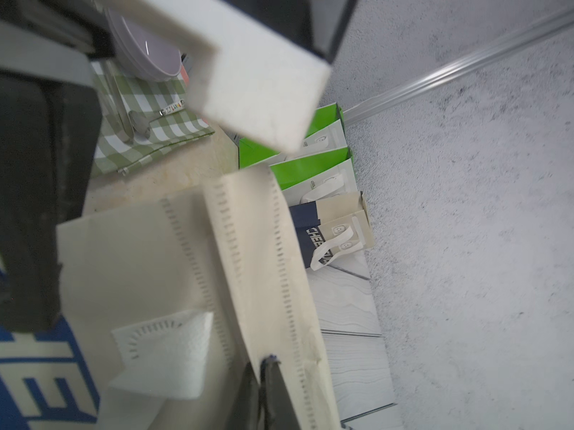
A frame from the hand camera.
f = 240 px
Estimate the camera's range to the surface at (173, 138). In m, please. 0.381 meters.
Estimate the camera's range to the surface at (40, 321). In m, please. 0.073 meters.
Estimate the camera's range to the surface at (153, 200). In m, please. 0.073 meters.
